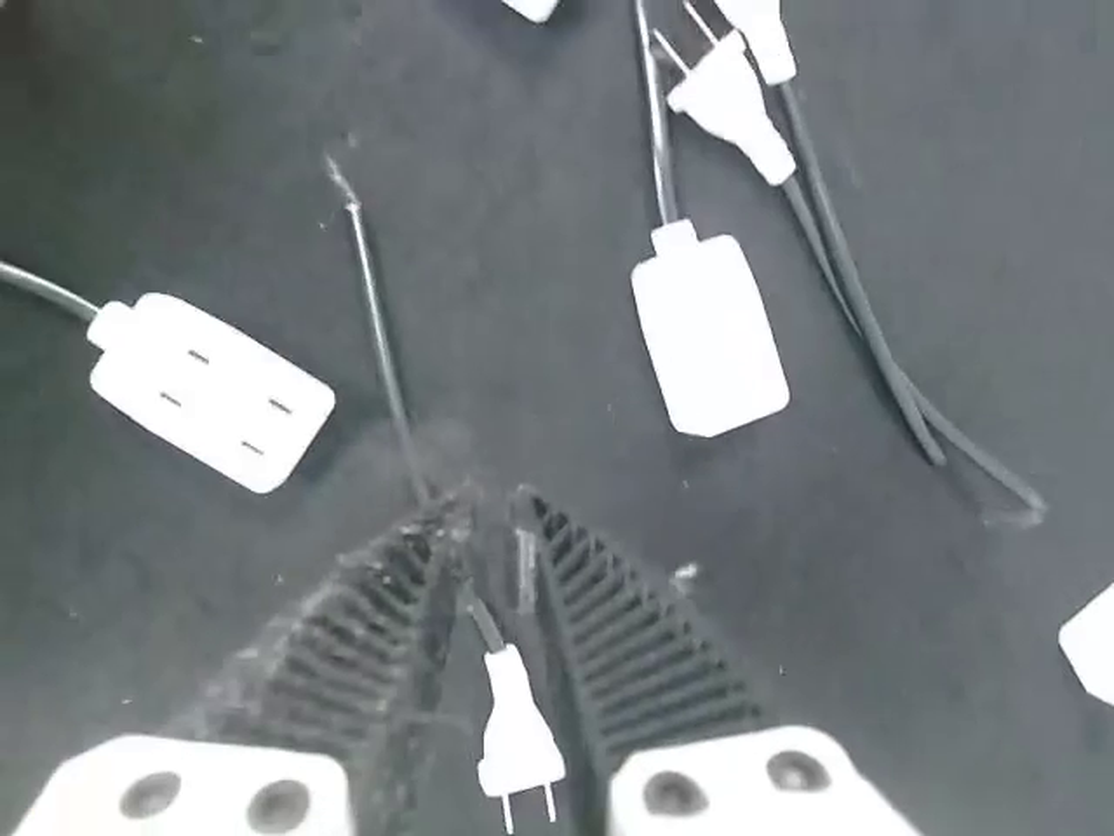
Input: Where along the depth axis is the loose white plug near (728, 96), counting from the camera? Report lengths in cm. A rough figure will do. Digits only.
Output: 22
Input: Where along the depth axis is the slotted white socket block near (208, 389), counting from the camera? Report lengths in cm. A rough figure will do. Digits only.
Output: 19
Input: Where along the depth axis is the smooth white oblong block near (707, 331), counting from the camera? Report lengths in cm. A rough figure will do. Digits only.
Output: 22
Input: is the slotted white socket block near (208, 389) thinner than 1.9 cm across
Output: no
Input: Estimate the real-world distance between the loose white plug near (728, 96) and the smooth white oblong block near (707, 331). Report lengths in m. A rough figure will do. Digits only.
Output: 0.06
